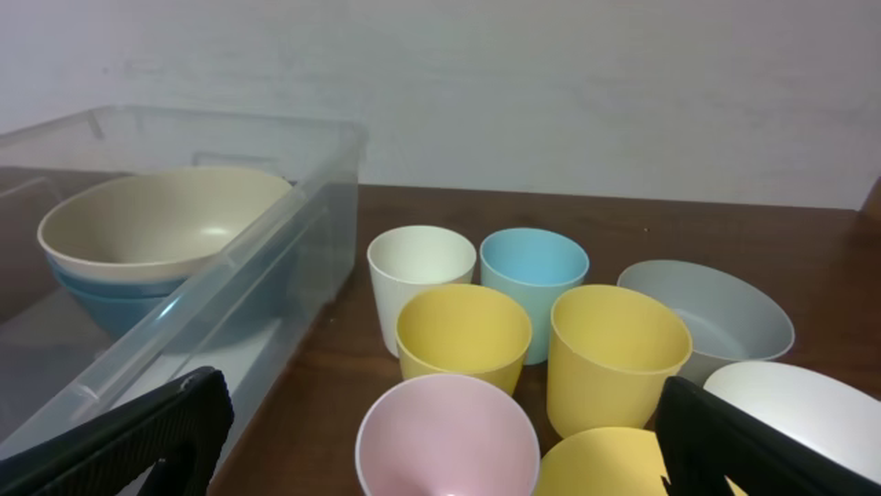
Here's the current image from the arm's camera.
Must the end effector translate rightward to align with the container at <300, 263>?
Nope.
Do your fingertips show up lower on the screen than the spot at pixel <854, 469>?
Nope.
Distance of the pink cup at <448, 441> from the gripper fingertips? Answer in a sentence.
The distance separating the pink cup at <448, 441> from the fingertips is 15.1cm.
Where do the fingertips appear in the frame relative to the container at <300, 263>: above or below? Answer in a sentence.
The fingertips appear below the container at <300, 263> in the frame.
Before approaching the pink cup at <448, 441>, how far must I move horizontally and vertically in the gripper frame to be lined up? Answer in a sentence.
Aligning the claw with the pink cup at <448, 441> in the gripper's own frame takes 0.5cm right and 11.6cm down.
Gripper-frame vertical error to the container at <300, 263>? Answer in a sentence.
The gripper's vertical error to the container at <300, 263>, expressed in its own frame, is 6.5cm down.
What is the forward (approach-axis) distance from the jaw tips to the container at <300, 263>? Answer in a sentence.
Projected onto the approach axis, the distance from the fingertips to the container at <300, 263> comes to 19.8cm.
